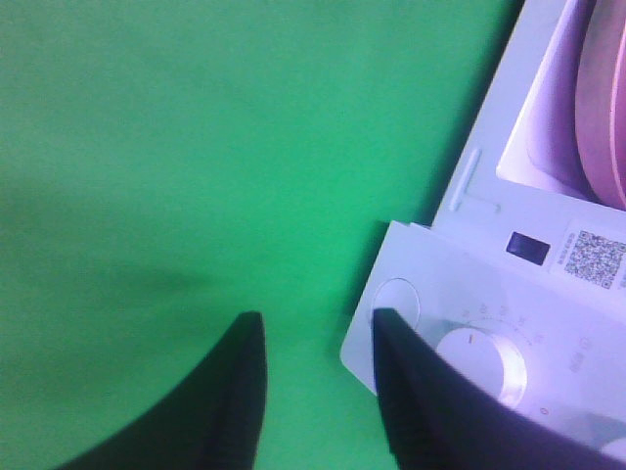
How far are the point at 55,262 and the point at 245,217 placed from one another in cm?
8.6

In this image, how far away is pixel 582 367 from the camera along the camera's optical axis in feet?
0.610

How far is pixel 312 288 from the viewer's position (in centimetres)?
28.5

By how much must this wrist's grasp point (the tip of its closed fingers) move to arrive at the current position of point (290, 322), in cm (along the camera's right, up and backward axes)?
(-1.4, -3.0, -16.5)

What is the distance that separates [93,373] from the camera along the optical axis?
0.232 meters

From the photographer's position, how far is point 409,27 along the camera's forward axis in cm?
25.8

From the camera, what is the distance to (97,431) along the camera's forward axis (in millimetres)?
244

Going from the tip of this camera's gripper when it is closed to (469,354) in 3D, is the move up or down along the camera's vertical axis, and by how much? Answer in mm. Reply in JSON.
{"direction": "down", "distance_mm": 27}

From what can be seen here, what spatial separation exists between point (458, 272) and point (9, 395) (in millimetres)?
210

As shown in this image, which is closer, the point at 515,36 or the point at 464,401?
the point at 464,401

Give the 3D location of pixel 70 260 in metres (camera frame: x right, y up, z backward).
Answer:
(-0.103, -0.019, -0.209)

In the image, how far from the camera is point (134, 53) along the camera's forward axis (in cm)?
19.4

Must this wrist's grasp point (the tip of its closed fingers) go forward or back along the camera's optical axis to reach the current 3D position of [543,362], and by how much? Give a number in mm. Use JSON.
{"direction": "forward", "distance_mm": 76}

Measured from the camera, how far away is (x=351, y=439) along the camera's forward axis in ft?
1.172

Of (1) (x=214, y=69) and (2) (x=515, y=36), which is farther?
(2) (x=515, y=36)

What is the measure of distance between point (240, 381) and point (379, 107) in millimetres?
208

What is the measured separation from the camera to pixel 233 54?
8.40 inches

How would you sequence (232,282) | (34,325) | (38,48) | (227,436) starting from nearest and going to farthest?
(227,436) < (38,48) < (34,325) < (232,282)

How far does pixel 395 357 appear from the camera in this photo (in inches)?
3.69

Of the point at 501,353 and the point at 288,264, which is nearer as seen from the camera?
the point at 501,353

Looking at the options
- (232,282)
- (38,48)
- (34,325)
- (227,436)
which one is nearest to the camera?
(227,436)

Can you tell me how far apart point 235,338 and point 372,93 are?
190 mm

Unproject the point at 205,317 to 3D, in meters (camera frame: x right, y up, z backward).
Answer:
(-0.056, -0.052, -0.254)

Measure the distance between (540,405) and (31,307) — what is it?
210mm

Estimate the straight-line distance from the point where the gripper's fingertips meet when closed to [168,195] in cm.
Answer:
12.7

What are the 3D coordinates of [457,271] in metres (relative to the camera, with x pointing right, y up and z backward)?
(0.069, -0.026, -0.237)

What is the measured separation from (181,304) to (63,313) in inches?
2.05
